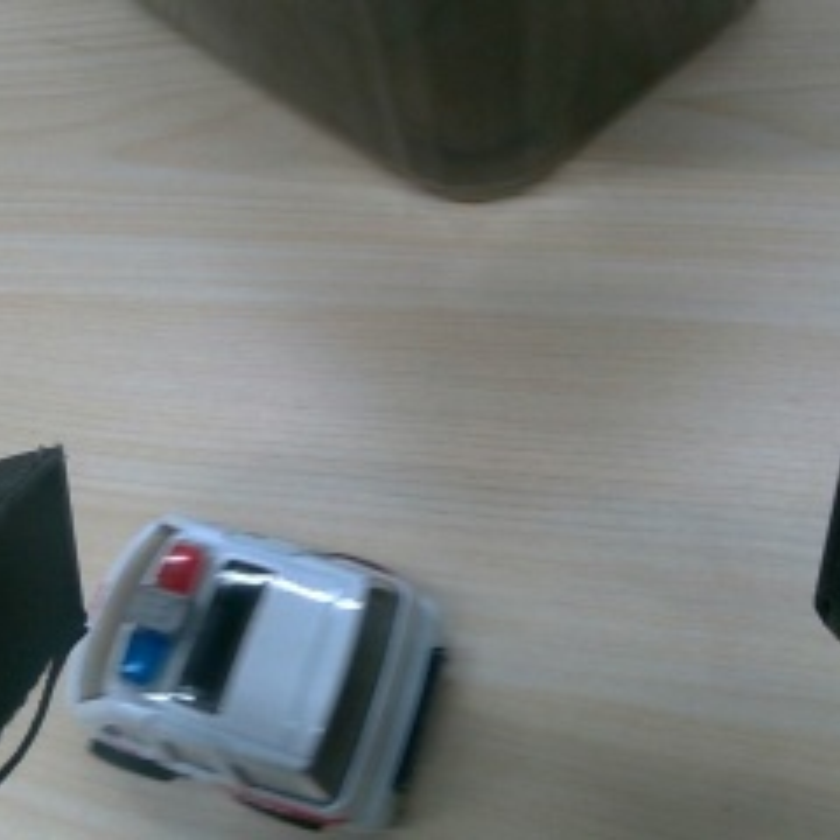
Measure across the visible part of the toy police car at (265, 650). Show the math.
Real size ≈ 3.6 cm
Edge pixels: (222, 785), (298, 548)
Apparent size = √((298 - 222)² + (785 - 548)²) = 249 px
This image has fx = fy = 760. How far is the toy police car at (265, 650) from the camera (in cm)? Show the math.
Distance = focal length · real size / apparent size = 760 · 3.6 / 249 = 11.0 cm
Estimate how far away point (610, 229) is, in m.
0.178
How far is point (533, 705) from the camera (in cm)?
13.1
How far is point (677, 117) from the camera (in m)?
0.192
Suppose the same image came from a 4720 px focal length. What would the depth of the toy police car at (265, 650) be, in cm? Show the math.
Distance = focal length · real size / apparent size = 4720 · 3.6 / 249 = 68.2 cm
